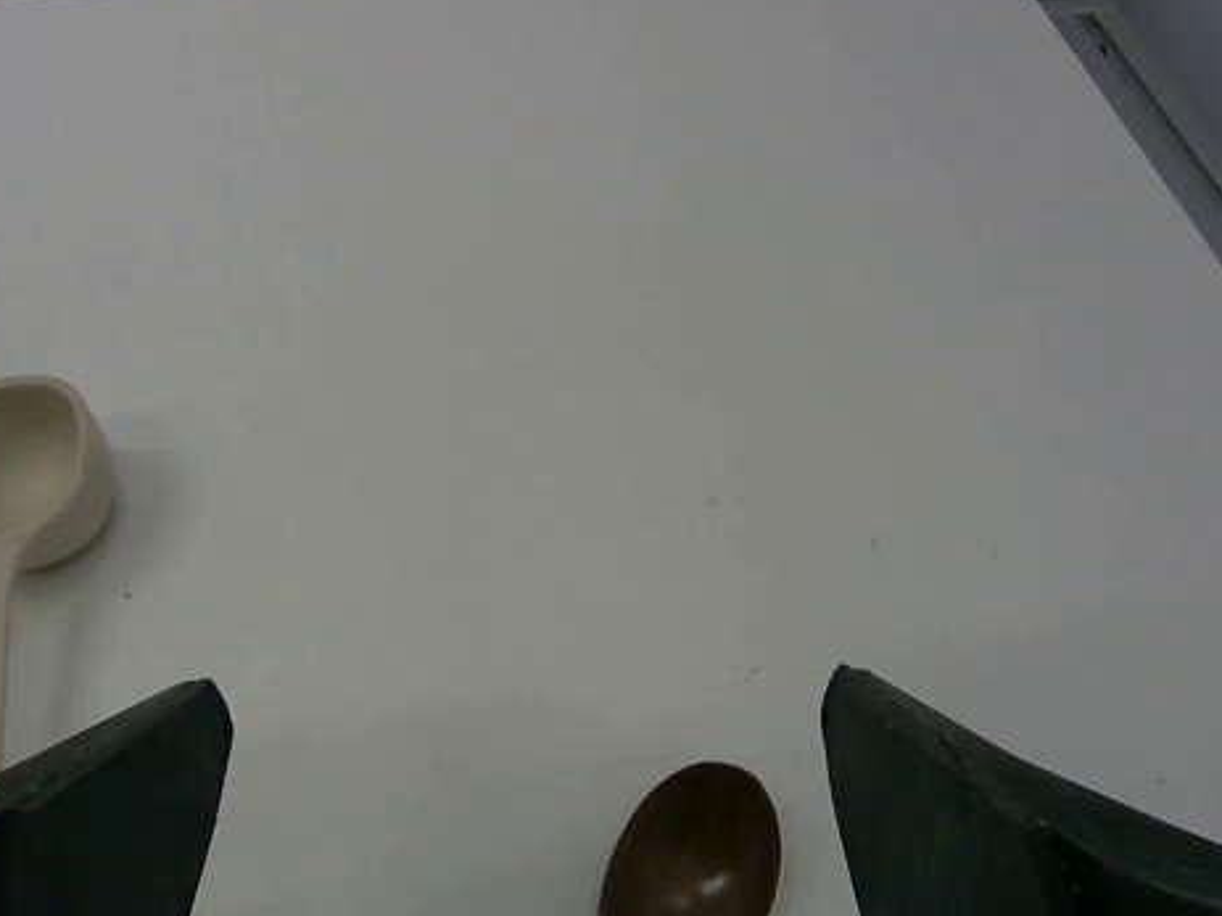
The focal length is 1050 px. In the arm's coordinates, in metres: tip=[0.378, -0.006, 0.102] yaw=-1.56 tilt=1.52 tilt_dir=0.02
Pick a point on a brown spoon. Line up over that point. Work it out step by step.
Brown spoon: at (687, 893)
Going straight down, the gripper lands at: (542, 896)
Gap right in the picture ≈ 0.029 m
Gap up in the picture ≈ -0.003 m
Picture right, in the arm's axes = (cos(yaw), sin(yaw)) = (cos(-1.56), sin(-1.56)) = (0.011, -1.000)
Picture up, in the arm's axes = (-sin(yaw), cos(yaw)) = (1.000, 0.011)
Move = gap right × picture right + gap up × picture up = 0.029 × (0.011, -1.000) + (-0.003) × (1.000, 0.011) = (-0.003, -0.029) m
Target = tip + move = (0.378, -0.006) + (-0.003, -0.029) = (0.375, -0.035) m
Distance to move = √((-0.003)² + (-0.029)²) = 0.029 m
Lined up already (within 0.02 m)? 0.029 ≥ 0.02, so no
